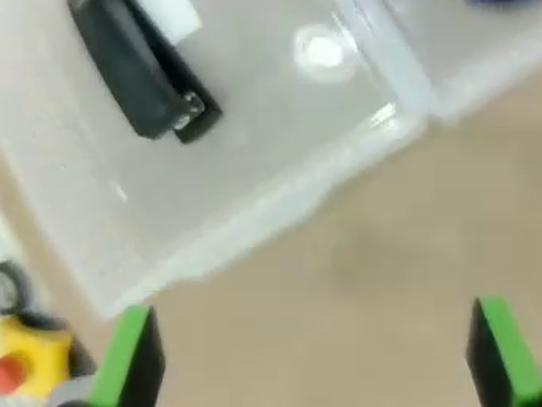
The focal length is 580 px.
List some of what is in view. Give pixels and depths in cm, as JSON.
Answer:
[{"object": "stapler", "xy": [139, 61], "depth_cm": 30.8}]

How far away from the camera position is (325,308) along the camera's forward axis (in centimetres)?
36.6

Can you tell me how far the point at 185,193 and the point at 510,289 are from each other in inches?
8.42

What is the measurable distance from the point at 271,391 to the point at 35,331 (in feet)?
0.98

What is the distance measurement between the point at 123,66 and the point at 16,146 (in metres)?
0.09

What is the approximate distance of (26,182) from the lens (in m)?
0.32

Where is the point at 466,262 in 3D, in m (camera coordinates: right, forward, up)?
(0.118, 0.336, -0.037)

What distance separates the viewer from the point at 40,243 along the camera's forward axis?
1.365 ft

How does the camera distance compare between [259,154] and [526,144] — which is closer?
[526,144]

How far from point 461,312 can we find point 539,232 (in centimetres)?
6.9

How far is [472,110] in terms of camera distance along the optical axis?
317mm

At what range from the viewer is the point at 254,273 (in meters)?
0.37

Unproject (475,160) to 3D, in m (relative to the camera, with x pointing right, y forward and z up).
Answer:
(0.119, 0.323, 0.024)

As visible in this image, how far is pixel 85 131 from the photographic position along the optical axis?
15.03 inches

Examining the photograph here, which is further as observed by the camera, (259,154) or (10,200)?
(10,200)

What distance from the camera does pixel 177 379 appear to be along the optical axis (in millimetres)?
408

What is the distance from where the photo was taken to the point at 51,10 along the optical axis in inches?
14.69

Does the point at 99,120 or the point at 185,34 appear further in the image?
the point at 99,120
